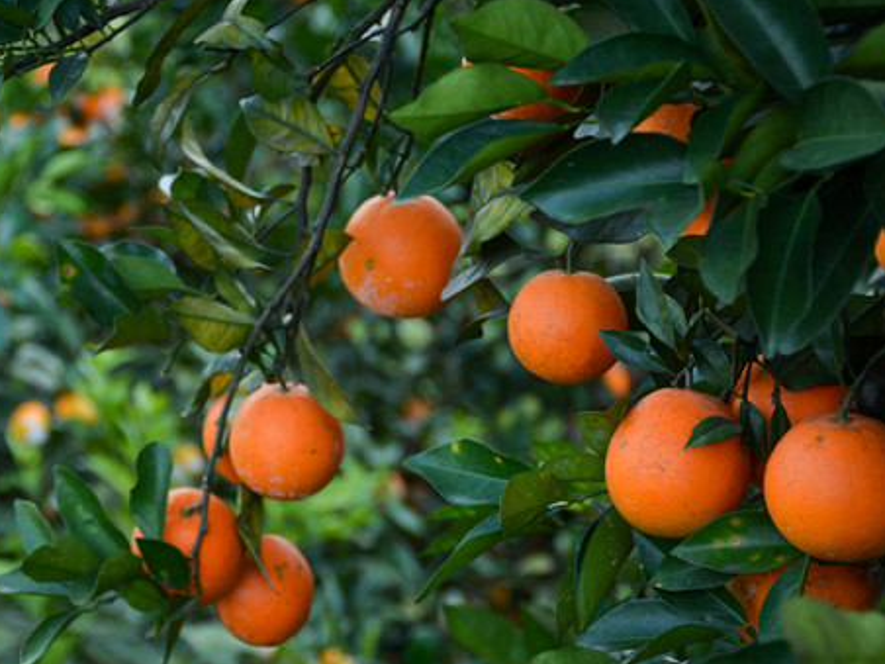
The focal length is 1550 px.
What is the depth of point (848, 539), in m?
0.716
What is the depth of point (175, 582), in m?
0.934
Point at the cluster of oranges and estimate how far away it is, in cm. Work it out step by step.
Pixel: (271, 471)
Edges: (233, 633), (280, 384)
Size in pixels = sqrt((280 - 233)^2 + (633 - 384)^2) = 253 px
Actual size: about 16.0 cm
Distance = focal length * actual size / size in pixels = 1550 * 16.0 / 253 = 98.0 cm
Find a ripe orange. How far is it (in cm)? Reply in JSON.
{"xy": [842, 486], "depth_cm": 71.0}
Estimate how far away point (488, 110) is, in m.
0.739
